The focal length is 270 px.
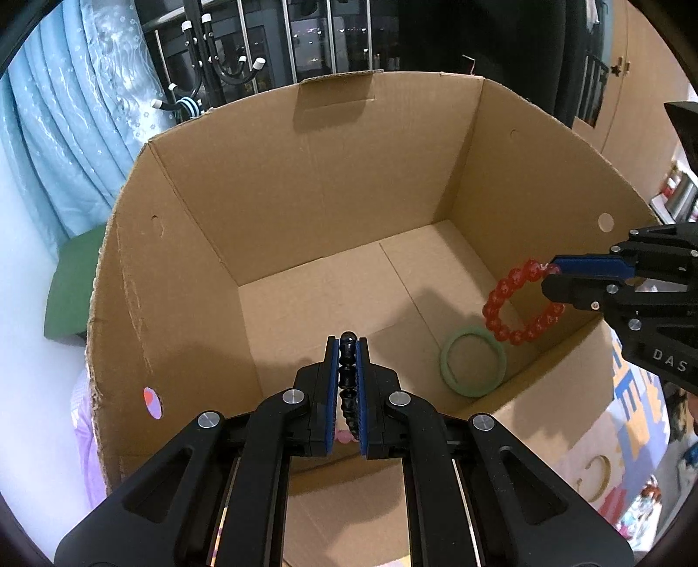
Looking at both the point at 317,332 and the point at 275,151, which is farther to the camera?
the point at 317,332

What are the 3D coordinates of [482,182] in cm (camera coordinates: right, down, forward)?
(15.6, -11.6, 26.1)

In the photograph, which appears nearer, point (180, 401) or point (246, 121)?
point (180, 401)

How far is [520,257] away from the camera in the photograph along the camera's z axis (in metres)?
0.246

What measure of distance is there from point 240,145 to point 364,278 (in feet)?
0.648

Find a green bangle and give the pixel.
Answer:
[473, 362]

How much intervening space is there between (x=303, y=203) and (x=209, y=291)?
4.74 inches

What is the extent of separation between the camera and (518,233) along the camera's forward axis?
23.7 centimetres

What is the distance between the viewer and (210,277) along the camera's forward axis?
0.735 ft

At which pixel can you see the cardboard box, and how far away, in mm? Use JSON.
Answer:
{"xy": [305, 183], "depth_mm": 233}

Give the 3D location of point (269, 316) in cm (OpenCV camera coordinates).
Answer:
(-8.4, 3.6, 29.3)

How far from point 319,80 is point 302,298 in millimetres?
224

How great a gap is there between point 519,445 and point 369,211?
27.1 cm

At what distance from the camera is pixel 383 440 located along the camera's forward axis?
6.7cm

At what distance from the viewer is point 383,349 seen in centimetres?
26.8

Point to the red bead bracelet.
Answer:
[521,300]

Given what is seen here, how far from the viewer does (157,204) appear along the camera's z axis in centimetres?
14.6

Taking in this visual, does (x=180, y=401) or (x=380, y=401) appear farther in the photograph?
(x=180, y=401)

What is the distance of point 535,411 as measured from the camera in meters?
0.124

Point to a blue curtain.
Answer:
(73,130)

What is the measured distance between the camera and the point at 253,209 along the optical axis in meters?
0.233
